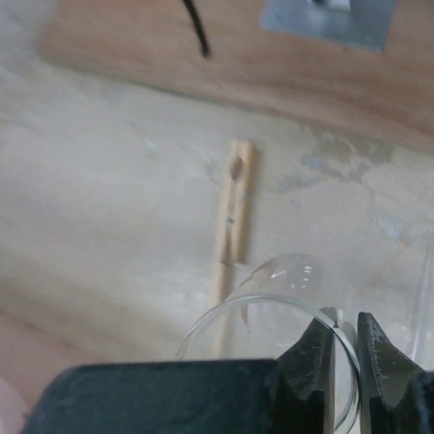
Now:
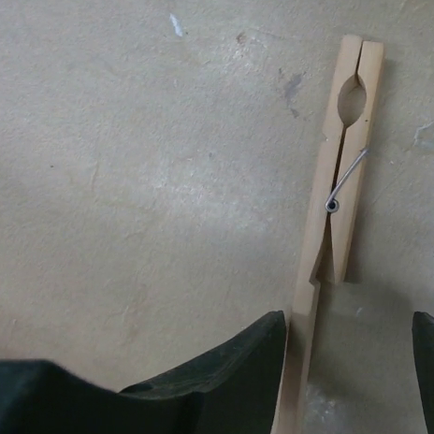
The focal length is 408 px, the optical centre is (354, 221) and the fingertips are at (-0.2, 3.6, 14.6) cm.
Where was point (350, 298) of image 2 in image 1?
[245, 274]
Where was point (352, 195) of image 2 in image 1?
[240, 217]
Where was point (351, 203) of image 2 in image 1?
[240, 221]
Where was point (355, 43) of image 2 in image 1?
[235, 142]
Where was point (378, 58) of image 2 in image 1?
[248, 148]
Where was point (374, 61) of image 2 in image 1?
[246, 149]
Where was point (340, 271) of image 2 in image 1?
[234, 254]
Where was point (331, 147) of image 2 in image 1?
[226, 192]
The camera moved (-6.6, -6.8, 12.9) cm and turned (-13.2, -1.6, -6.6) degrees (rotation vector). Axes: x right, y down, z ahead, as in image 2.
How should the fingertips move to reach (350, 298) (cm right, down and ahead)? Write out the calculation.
Match in image 1: (245, 274)
Lens distortion: small
Without the rotation = (245, 274) rotated by (13.2, 1.6, 6.6) degrees = (257, 168)
Parallax in y = 168 - 298 = -130 px
Pixels from centre = 168 - 221 = -53 px
Depth = (focal length × move down - pixels from centre × move ahead) / parallax = (408 × (-6.8) - (-53) × 12.9) / (-130) = (-2774.4 - (-683.7)) / (-130) = -2090.7 / (-130) = 16.1 cm
Right of the camera = (x - centre x) × depth / focal length = (350 - 354) × 16.1 / 408 = -0.2 cm
Down from the camera = (y - centre y) × depth / focal length = (298 - 221) × 16.1 / 408 = 3.0 cm
Offset = (right, down, depth) - fingertips = (-0.2, 3.0, 16.1) - (-0.2, 3.6, 14.6) = (0.0, -0.6, 1.5) cm
Between the fingers? maybe
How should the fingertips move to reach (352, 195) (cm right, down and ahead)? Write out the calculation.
Match in image 1: (240, 217)
Lens distortion: small
Without the rotation = (240, 217) rotated by (13.2, 1.6, 6.6) degrees = (255, 109)
Parallax in x = 255 - 352 = -97 px
Pixels from centre = 255 - 354 = -99 px
Depth = (focal length × move right - pixels from centre × move ahead) / parallax = (408 × (-6.6) - (-99) × 12.9) / (-97) = (-2692.8 - (-1277.1)) / (-97) = -1415.7 / (-97) = 14.6 cm
Right of the camera = (x - centre x) × depth / focal length = (352 - 354) × 14.6 / 408 = -0.1 cm
Down from the camera = (y - centre y) × depth / focal length = (195 - 221) × 14.6 / 408 = -0.9 cm
Offset = (right, down, depth) - fingertips = (-0.1, -0.9, 14.6) - (-0.2, 3.6, 14.6) = (0.1, -4.5, 0.0) cm
Between the fingers? no
